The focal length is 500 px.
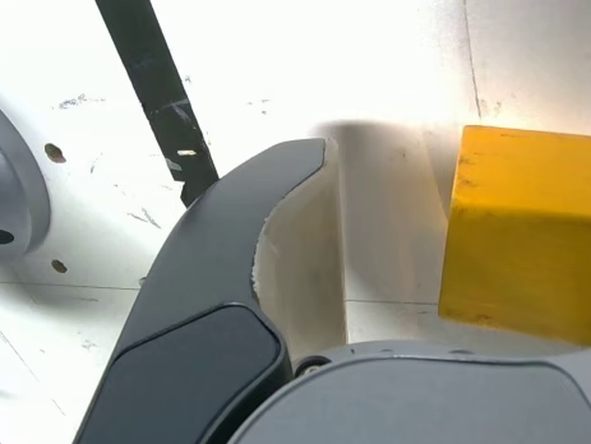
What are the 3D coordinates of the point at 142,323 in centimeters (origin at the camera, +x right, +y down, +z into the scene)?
(-2.3, 1.5, 7.7)

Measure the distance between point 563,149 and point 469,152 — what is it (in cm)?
2.4

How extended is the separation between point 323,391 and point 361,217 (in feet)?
0.380

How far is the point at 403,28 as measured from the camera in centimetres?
13.0

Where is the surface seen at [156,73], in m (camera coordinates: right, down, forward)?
(-0.046, -0.049, 0.166)

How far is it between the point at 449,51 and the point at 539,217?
0.171 ft

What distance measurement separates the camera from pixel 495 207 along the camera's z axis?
10.8cm

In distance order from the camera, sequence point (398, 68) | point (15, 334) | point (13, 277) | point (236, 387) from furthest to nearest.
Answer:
point (15, 334)
point (13, 277)
point (398, 68)
point (236, 387)

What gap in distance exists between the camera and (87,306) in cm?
26.5

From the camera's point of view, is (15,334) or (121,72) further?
(15,334)

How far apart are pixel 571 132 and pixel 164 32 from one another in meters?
0.125

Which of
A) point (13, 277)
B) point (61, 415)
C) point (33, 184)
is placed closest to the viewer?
point (33, 184)

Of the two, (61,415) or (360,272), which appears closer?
(360,272)

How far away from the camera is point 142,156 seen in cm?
19.0

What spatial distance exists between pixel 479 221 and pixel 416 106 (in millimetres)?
46

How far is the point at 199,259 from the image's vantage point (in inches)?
3.35

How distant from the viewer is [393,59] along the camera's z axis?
0.135m

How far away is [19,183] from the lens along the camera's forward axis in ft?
0.686

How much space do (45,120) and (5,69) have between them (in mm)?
22

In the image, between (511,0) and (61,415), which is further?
(61,415)

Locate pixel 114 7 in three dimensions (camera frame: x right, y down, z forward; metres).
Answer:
(-0.057, -0.068, 0.157)

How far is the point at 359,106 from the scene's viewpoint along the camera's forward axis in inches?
5.81

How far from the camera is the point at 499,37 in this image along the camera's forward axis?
0.401 feet
